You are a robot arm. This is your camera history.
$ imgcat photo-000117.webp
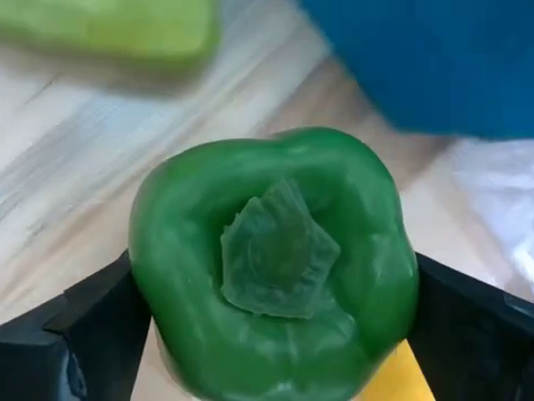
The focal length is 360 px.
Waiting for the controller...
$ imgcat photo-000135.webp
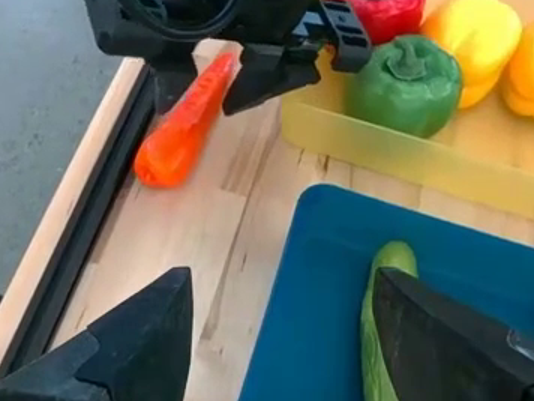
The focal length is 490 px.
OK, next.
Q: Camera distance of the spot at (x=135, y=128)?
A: 38.0 cm
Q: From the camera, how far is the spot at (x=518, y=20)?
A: 39.7 cm
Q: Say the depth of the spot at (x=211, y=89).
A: 39.7 cm
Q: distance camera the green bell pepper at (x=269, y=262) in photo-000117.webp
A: 7.9 cm
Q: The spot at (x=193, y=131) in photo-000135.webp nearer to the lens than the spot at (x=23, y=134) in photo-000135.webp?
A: yes
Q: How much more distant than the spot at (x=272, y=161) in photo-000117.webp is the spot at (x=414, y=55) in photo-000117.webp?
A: 5.8 cm
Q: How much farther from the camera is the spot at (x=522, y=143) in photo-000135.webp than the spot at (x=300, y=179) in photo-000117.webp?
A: 34.7 cm
